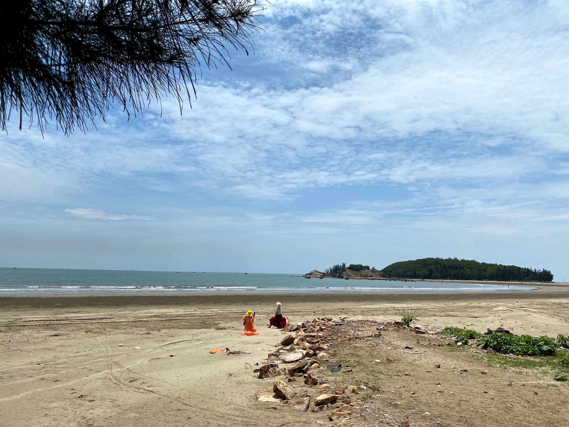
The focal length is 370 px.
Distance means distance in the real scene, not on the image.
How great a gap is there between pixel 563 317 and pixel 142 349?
16.7m

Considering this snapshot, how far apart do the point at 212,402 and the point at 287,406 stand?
45.8 inches

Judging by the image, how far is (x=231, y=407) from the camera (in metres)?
4.96

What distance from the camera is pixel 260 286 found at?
5312cm

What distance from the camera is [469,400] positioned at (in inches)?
173

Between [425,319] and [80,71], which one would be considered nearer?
[80,71]

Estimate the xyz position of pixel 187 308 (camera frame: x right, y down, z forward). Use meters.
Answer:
(-5.04, 4.93, 19.03)

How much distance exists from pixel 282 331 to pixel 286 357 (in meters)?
4.10

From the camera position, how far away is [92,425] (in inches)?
179

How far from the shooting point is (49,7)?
271 cm

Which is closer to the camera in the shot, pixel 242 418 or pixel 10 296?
pixel 242 418

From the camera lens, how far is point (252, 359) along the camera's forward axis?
7.60 metres

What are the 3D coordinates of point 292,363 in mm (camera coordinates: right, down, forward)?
(156, 2790, 6852)

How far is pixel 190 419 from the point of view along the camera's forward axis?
459 cm

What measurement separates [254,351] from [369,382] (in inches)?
149

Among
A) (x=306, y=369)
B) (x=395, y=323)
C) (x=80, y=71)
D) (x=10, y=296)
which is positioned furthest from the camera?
(x=10, y=296)

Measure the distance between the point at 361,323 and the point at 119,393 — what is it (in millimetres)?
6708

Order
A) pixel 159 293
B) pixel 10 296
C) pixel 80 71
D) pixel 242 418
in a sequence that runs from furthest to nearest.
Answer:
1. pixel 159 293
2. pixel 10 296
3. pixel 242 418
4. pixel 80 71

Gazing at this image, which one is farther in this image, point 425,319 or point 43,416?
point 425,319

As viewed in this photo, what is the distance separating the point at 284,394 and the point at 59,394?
348cm

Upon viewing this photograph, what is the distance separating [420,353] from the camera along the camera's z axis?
22.5ft

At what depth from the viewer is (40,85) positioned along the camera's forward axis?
3.17 m

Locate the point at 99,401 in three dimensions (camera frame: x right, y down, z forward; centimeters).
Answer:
(-267, 272, 532)
